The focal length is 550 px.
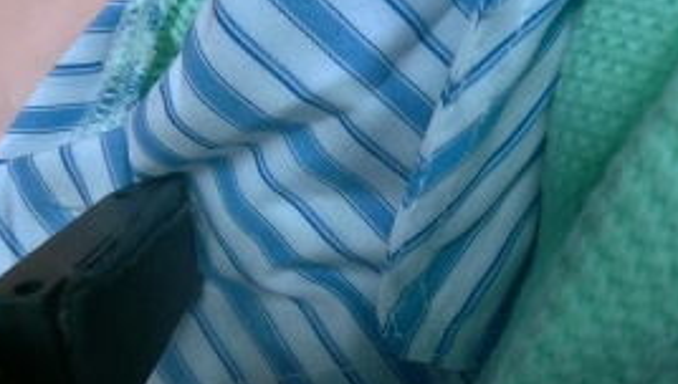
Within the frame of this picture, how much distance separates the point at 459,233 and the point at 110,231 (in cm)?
4.8

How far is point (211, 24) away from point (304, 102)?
17 mm

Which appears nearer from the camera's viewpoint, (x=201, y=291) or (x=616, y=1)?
(x=616, y=1)

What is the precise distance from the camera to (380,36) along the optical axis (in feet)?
0.248

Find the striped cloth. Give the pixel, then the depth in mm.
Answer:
(335, 125), 83 mm

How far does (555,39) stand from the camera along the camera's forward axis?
7.1 centimetres

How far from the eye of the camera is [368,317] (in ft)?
0.289

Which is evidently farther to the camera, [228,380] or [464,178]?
[228,380]

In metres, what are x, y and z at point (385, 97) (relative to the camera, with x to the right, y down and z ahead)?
(0.007, -0.014, 0.080)

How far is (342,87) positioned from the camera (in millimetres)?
79

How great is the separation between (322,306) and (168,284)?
24mm

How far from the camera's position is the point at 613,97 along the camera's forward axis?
6.8cm

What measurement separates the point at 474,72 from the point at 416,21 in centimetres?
1.1

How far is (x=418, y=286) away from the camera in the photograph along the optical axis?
0.267 ft

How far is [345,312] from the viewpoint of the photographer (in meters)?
0.088

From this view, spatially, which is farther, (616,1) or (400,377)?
(400,377)

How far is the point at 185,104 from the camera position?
8.2cm

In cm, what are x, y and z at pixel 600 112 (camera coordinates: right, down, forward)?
(3.4, -1.0, 6.9)
